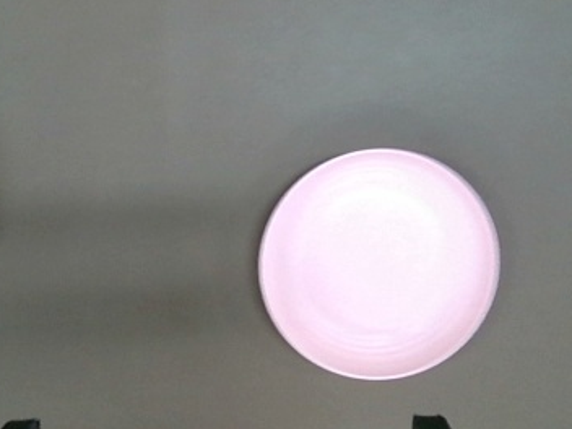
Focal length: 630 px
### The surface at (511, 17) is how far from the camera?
0.519 m

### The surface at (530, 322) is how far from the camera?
0.559 m

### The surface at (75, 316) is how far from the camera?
0.553 m

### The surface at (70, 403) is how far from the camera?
0.566 m

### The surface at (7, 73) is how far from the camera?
0.520 m

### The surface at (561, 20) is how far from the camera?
0.520 m

